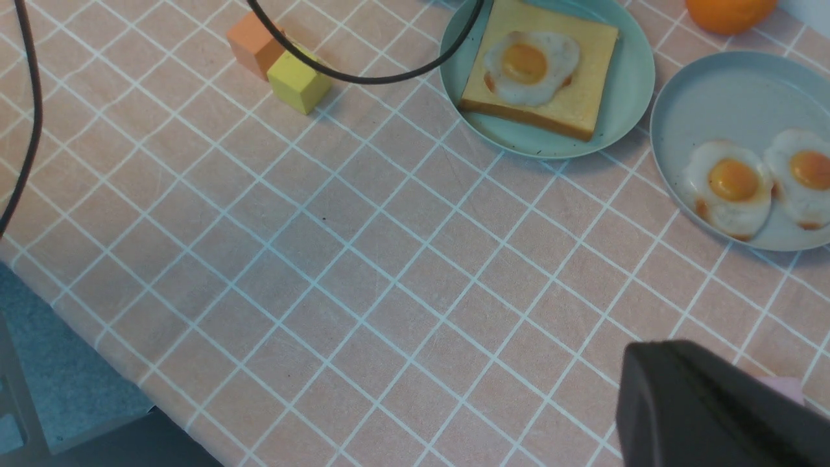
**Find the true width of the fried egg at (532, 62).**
7.5 cm

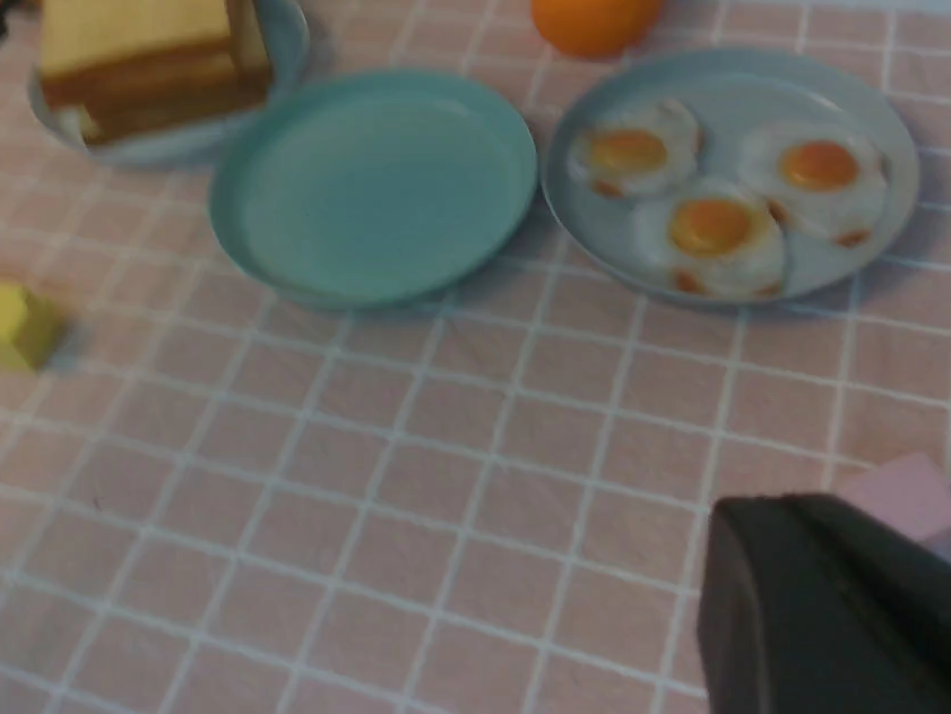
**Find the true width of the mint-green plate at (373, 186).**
18.6 cm

